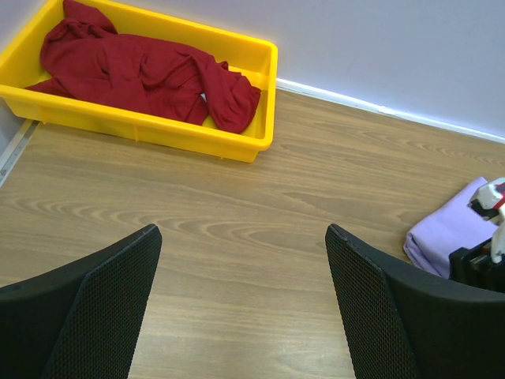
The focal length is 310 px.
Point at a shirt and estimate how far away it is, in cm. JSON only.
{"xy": [142, 71], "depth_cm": 48.6}
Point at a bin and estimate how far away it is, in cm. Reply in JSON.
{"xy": [264, 95], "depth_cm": 50.8}
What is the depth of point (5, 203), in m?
0.366
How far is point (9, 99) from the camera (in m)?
0.390
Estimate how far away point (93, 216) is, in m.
0.381
